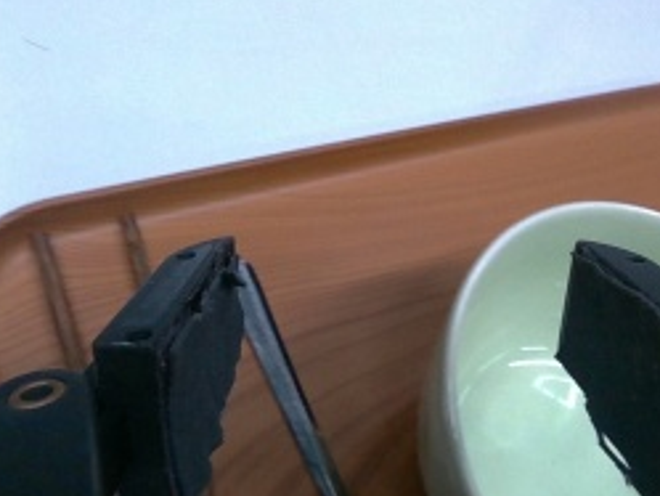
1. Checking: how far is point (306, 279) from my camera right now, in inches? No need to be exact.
approx. 8 inches
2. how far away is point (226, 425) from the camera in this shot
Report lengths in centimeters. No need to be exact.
approx. 16 centimeters
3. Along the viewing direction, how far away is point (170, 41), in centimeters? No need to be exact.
approx. 24 centimeters
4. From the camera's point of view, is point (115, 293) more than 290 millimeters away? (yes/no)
no
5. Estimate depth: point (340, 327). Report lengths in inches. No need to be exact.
approx. 7 inches
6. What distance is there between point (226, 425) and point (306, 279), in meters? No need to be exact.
approx. 0.06 meters
